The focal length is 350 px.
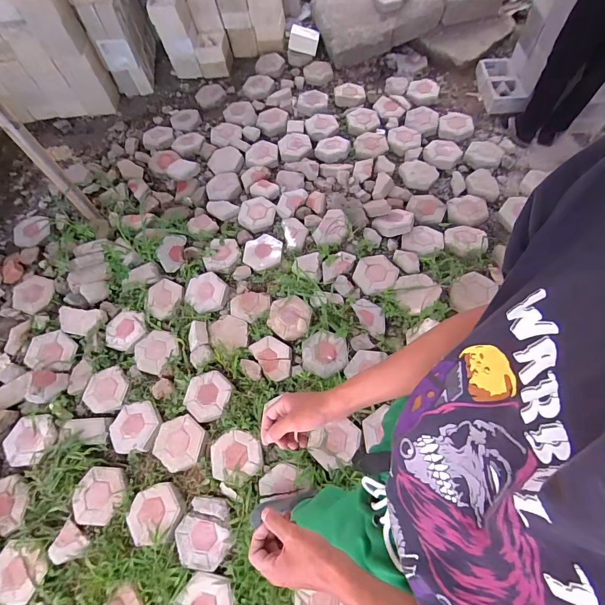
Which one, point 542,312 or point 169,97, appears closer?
point 542,312

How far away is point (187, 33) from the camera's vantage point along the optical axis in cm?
213.7

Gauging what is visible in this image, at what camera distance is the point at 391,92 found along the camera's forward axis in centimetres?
223.9

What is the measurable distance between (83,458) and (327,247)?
138.5 centimetres

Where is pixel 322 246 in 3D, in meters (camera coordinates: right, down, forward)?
(0.104, -0.287, 1.793)

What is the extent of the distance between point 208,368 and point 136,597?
2.628 feet

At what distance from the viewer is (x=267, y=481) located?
4.298 ft

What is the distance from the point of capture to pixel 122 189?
1957 millimetres

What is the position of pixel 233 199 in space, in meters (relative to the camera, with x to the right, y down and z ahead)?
(-0.389, -0.576, 1.981)

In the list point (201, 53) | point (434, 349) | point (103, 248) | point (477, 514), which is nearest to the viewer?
point (477, 514)

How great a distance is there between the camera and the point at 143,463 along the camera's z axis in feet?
4.59

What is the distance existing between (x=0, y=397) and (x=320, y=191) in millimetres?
1746

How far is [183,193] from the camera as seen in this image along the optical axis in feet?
6.49

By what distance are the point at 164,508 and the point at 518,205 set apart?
2.10m

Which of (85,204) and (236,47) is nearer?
(85,204)

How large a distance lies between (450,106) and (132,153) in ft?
6.57

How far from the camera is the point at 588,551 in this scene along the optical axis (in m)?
0.17

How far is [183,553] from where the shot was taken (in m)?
1.22

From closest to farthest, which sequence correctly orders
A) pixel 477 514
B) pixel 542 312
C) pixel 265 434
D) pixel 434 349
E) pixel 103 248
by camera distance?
pixel 542 312, pixel 477 514, pixel 434 349, pixel 265 434, pixel 103 248

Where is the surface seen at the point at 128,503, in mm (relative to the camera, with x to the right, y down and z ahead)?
(-651, 752, 1318)

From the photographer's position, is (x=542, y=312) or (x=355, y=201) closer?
(x=542, y=312)

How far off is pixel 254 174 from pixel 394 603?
1.96 m

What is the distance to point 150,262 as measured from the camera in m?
1.75
